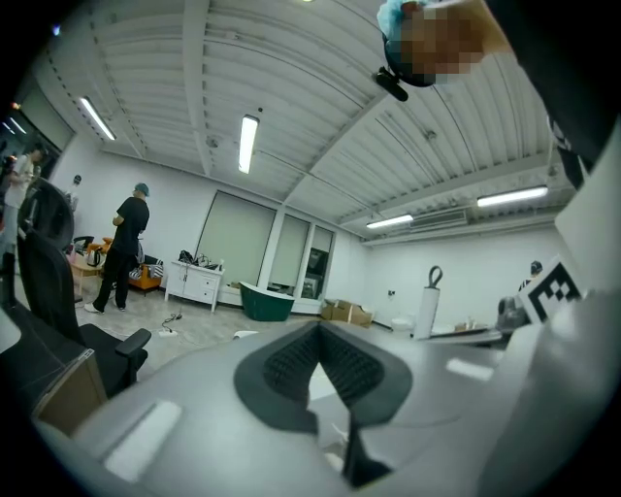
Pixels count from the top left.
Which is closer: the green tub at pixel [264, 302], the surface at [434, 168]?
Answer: Should be the surface at [434, 168].
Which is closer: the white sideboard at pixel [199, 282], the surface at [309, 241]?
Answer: Should be the white sideboard at pixel [199, 282].
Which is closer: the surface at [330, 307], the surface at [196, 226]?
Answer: Should be the surface at [196, 226].
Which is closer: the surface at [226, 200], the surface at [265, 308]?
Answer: Should be the surface at [265, 308].
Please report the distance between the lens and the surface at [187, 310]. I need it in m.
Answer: About 1.88 m from the camera.
